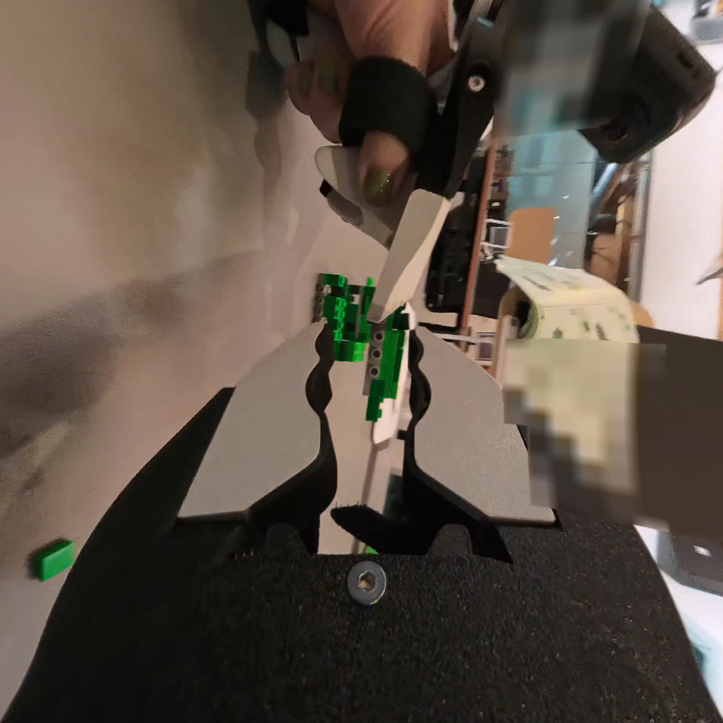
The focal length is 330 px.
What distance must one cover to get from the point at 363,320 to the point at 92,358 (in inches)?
7.88

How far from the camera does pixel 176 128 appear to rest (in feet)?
0.394

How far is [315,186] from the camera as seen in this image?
0.216m

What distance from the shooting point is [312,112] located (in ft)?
0.475

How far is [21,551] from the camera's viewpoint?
99mm

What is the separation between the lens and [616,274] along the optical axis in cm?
388.2

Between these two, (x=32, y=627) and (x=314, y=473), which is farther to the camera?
(x=32, y=627)

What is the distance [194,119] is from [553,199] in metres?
4.896

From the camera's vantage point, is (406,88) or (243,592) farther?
(406,88)

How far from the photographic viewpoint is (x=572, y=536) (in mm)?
59

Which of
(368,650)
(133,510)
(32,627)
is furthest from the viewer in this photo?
(32,627)

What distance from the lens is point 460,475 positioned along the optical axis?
70 millimetres

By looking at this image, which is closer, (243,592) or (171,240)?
(243,592)

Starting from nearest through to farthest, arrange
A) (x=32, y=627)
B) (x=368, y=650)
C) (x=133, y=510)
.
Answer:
(x=368, y=650) → (x=133, y=510) → (x=32, y=627)

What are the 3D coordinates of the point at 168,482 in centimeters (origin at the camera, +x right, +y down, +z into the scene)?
(-3.9, 2.4, 6.9)

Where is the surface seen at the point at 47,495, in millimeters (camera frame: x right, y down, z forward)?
(-93, 40, 102)

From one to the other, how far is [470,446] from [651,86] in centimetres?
17.4

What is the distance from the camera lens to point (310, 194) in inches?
8.39

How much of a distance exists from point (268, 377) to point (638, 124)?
195 millimetres

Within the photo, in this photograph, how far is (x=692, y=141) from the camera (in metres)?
3.466

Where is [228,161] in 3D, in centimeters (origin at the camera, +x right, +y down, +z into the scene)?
(-5.8, -8.8, 14.5)

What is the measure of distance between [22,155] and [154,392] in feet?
0.258
